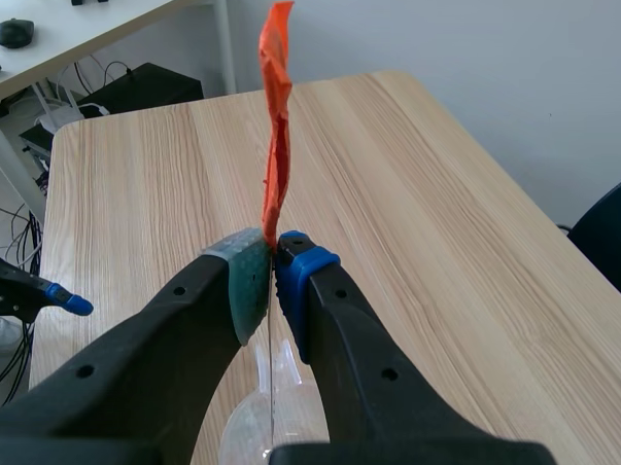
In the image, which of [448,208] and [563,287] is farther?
[448,208]

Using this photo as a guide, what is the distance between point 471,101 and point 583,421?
726 millimetres

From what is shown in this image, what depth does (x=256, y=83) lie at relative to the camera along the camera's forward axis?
1.31m

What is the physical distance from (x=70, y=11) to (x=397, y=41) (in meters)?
0.75

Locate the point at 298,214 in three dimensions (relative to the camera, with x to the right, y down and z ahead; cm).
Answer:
(-1.6, -2.3, 51.0)

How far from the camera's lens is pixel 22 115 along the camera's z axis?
181.4 cm

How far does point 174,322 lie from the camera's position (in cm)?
7.7

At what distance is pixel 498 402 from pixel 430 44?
771 mm

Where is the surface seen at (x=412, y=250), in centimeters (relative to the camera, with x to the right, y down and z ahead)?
(12.0, 2.1, 47.4)

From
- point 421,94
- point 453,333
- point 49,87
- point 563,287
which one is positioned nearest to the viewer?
point 453,333

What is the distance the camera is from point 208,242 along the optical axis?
0.48 m

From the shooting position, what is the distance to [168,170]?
0.56 metres

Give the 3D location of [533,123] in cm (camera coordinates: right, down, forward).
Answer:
(47.3, -23.0, 84.5)

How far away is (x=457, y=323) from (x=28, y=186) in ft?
2.70

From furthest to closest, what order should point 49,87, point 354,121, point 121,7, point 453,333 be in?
point 49,87, point 121,7, point 354,121, point 453,333

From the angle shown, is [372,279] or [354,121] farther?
[354,121]

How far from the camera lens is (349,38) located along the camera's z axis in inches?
39.06

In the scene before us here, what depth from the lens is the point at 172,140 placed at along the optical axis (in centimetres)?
60.4

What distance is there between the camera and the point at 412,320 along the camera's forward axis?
1.363ft

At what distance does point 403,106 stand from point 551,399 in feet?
1.57

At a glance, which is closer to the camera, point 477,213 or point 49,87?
point 477,213

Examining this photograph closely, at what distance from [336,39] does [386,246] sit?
29.12 inches

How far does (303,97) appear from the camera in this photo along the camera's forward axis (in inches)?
26.78
